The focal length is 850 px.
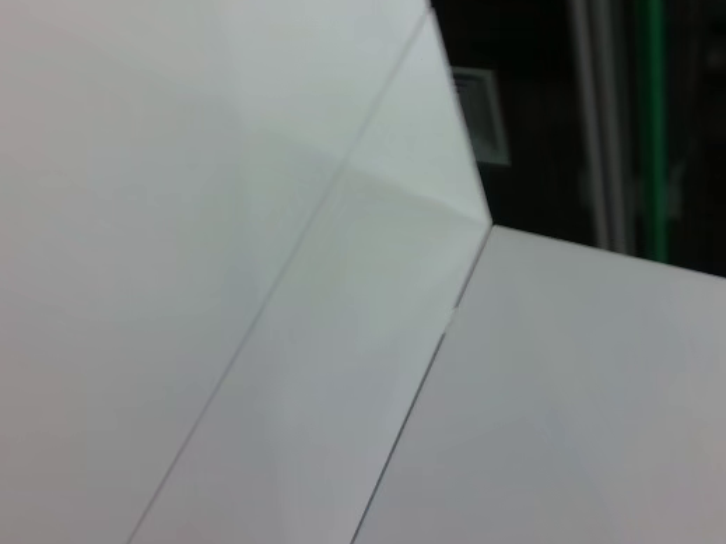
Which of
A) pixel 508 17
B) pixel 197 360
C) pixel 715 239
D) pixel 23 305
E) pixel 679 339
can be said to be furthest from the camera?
pixel 715 239

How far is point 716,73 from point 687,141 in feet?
1.171

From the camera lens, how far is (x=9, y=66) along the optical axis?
1.577 ft

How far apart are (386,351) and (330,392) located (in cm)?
13.9

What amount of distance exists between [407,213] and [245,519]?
425 millimetres

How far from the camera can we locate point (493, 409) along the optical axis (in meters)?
1.086

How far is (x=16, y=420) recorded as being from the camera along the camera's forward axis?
50.6cm

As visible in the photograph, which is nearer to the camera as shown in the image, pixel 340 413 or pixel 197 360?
pixel 197 360

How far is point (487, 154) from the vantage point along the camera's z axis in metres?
3.672

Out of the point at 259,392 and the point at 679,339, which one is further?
the point at 679,339

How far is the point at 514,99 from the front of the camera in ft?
10.859

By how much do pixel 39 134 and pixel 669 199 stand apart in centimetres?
333.6

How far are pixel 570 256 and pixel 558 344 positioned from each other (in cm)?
16.4

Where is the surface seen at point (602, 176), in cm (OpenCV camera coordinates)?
(92.2, -36.8, 332.1)

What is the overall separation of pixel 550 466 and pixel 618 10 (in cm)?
216.3

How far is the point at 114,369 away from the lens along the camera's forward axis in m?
0.581

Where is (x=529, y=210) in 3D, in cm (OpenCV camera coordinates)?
(75.0, -27.8, 386.0)

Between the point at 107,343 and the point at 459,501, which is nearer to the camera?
the point at 107,343

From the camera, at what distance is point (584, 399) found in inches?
42.64

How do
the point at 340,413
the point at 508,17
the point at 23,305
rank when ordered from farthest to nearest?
1. the point at 508,17
2. the point at 340,413
3. the point at 23,305

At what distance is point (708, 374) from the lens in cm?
108.1

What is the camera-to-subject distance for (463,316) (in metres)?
1.191

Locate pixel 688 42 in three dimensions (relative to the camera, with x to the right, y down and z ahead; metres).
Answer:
(1.079, -0.762, 2.869)
